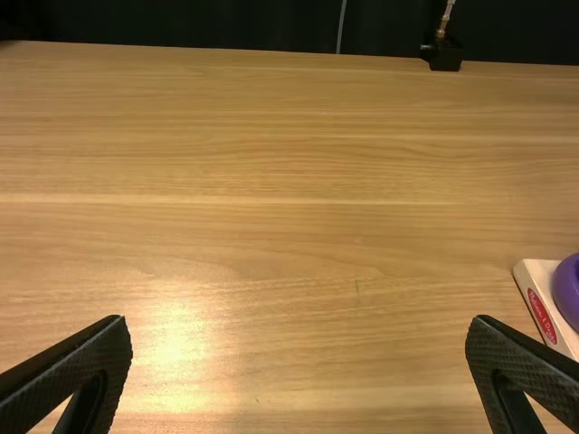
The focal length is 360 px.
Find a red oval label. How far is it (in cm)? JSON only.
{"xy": [544, 320], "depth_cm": 22.9}
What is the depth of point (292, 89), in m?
0.468
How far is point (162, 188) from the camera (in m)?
0.313
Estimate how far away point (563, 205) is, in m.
0.329
